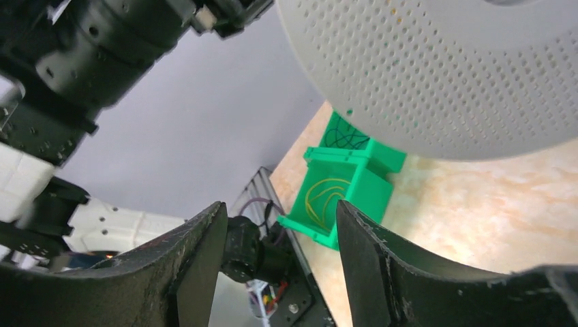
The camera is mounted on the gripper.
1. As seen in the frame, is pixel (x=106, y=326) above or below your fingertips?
below
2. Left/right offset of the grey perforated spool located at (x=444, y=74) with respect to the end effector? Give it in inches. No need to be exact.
right: 3
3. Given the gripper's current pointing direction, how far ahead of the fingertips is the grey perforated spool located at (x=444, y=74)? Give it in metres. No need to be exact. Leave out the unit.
0.04
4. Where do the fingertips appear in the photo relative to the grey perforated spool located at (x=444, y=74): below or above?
below
